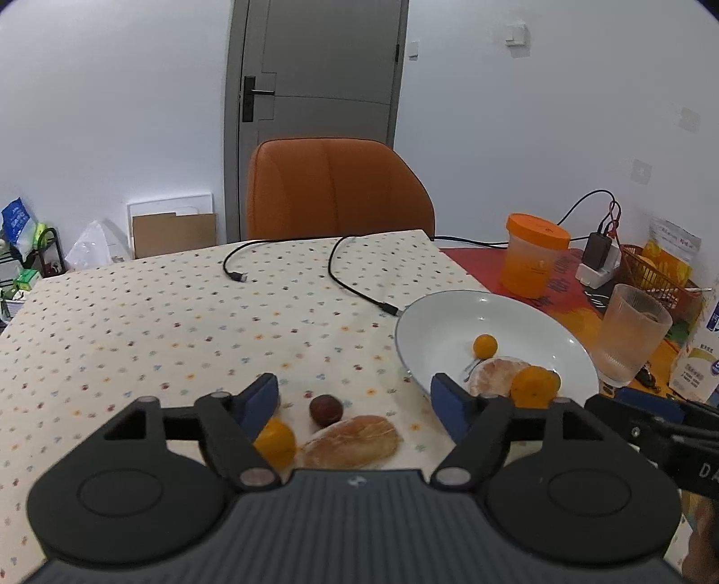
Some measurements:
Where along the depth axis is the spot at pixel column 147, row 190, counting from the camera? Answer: 52.4 inches
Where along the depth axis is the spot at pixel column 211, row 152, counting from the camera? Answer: 54.1 inches
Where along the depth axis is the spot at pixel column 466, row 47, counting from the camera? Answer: 38.2 inches
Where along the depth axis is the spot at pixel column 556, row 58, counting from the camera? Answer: 25.2 inches
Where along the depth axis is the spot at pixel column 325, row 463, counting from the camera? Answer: 7.9 inches
